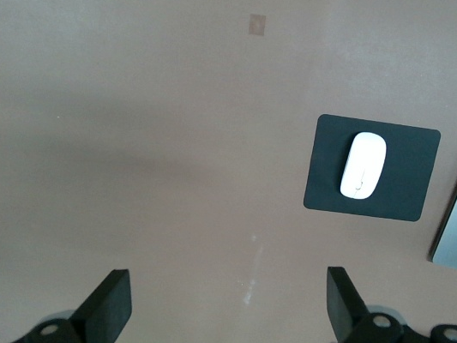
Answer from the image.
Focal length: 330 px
[request] What translation, sideways and vertical only, points the jaws at the mouse? Roughly is fine.
[reply] right: 190 millimetres, up: 1 millimetre
[request] Compute the distance along the gripper's forward axis from the finger tips to the mouse. Roughly is fine.
[reply] 369 millimetres
